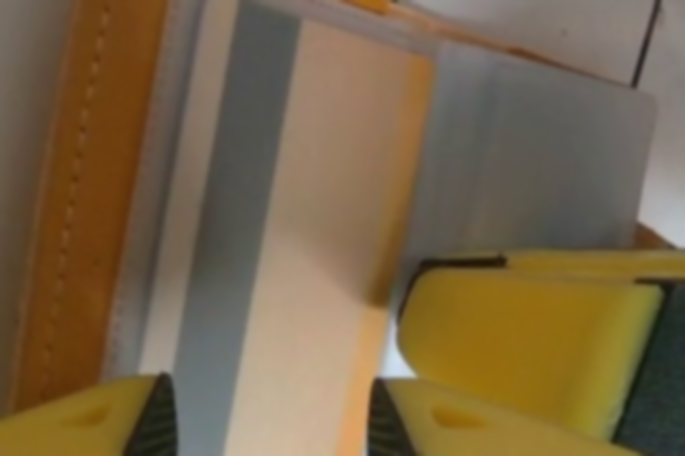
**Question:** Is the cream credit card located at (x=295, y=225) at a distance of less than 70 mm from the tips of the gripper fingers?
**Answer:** Yes

